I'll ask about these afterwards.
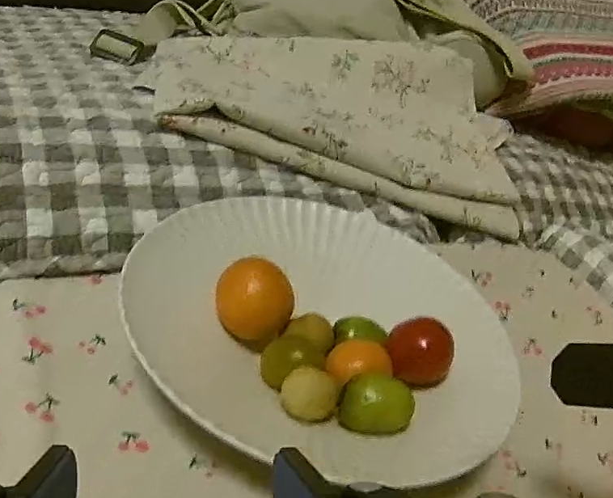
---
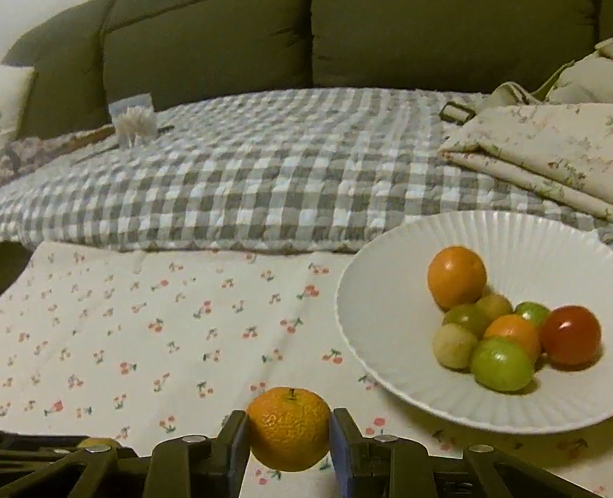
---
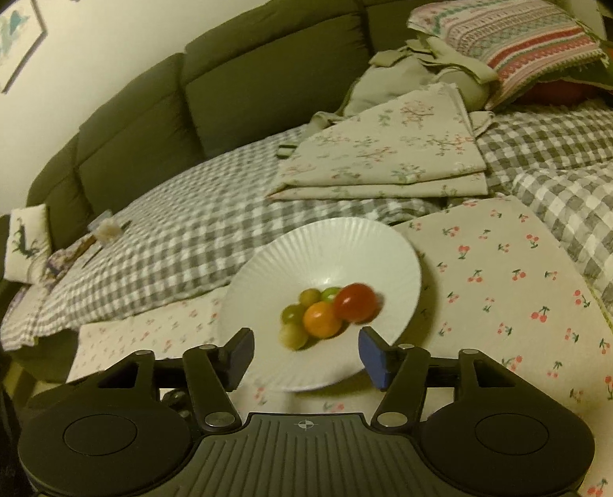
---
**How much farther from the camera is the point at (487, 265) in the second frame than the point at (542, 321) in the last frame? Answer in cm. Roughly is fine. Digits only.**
14

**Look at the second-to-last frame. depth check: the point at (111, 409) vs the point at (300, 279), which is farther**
point at (300, 279)

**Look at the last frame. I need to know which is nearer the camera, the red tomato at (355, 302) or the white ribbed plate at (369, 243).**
red tomato

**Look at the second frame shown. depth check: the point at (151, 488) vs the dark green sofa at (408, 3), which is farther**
dark green sofa at (408, 3)

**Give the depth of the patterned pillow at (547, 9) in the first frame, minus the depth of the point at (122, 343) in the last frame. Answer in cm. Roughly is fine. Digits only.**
22

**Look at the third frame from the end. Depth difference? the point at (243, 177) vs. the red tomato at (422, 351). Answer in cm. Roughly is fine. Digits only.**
10

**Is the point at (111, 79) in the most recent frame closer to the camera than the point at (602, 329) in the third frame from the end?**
No.

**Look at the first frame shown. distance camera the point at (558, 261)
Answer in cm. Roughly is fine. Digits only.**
46

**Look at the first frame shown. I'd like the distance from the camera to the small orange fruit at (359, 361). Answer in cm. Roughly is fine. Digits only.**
29

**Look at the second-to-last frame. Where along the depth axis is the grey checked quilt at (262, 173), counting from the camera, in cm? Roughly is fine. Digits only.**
43

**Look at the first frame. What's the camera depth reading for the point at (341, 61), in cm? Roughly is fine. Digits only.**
56

